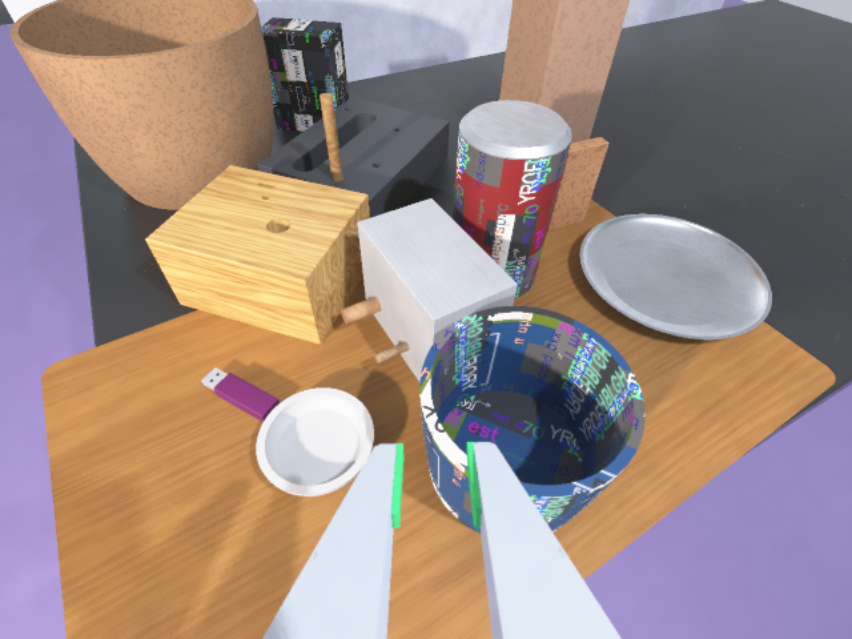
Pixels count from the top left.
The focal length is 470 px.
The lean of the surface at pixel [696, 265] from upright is 90°.
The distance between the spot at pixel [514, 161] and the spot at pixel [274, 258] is 5.9 in.
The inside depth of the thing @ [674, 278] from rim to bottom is 0.4 in.
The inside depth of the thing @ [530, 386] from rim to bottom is 2.6 in.
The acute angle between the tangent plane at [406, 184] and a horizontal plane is 90°.
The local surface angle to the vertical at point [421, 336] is 0°.
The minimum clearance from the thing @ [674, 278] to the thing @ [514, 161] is 1.3 in.
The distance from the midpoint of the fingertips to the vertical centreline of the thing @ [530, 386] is 3.1 in.
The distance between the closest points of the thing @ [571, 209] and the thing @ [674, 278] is 0.8 in.
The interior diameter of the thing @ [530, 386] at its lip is 3.5 in.
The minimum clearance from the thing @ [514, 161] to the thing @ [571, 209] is 1.7 in.
